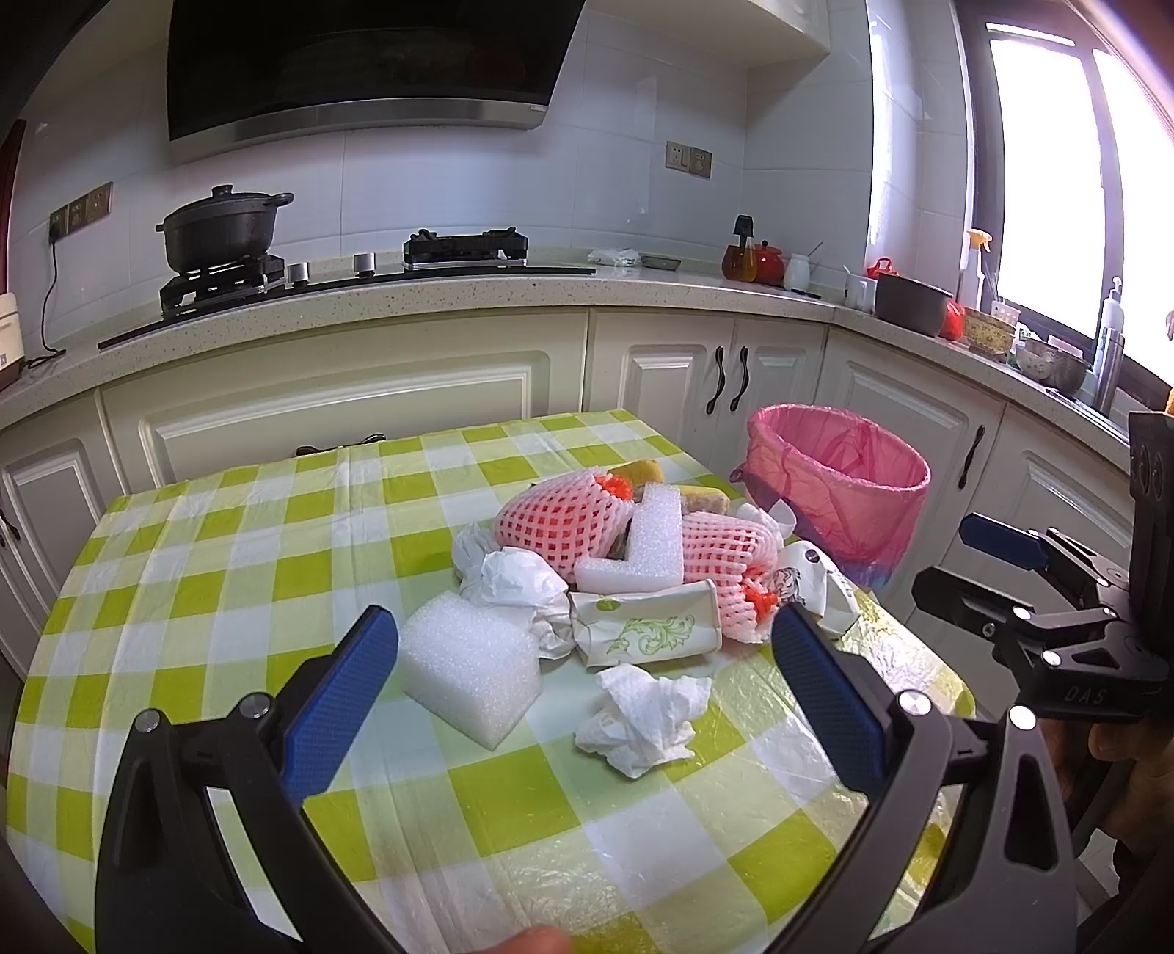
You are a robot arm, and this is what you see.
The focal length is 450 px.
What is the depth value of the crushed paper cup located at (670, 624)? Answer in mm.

278

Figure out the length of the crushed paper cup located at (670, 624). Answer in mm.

94

